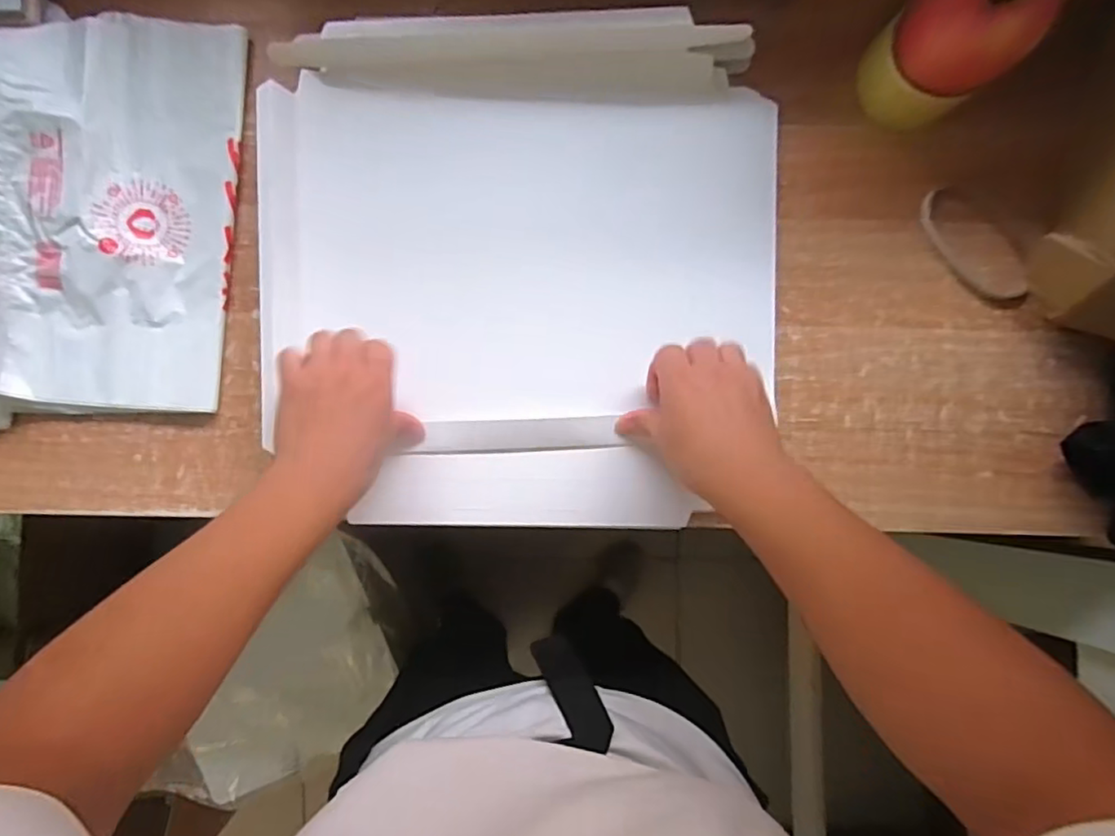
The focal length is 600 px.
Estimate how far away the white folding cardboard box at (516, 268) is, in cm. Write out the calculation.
Edge pixels: (260, 268), (777, 268)
Actual size ≈ 40.7 cm
Size in the image = 777 − 260 = 517 px
Distance = focal length × actual size / size in the image = 600 × 40.7 / 517 = 47.2 cm
